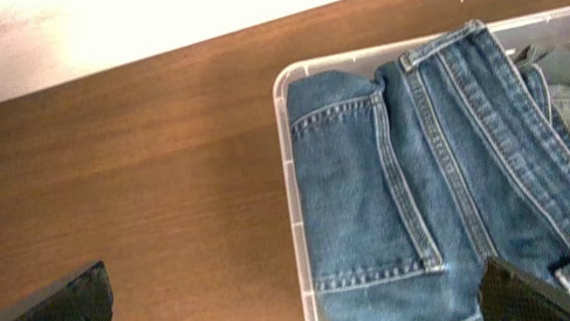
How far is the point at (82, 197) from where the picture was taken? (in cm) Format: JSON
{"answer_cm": 49.8}
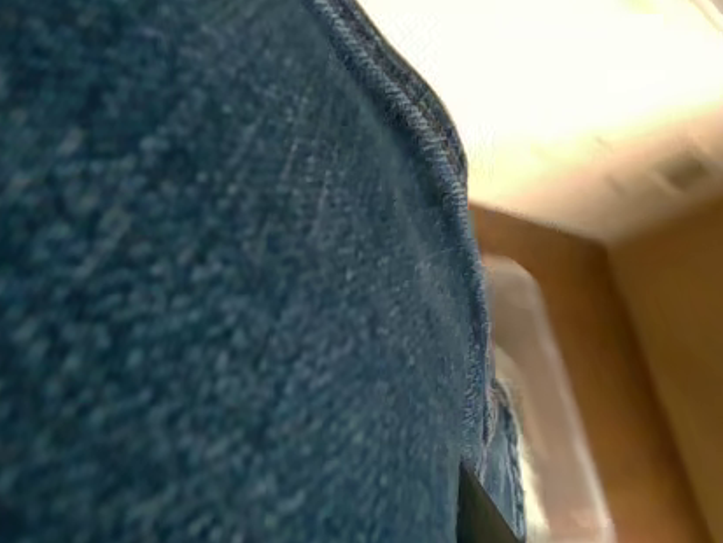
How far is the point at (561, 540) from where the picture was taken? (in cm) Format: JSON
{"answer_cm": 50.2}
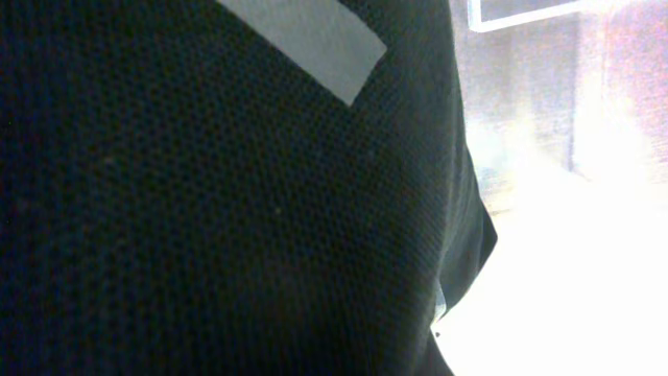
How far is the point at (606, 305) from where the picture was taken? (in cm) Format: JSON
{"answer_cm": 21.9}
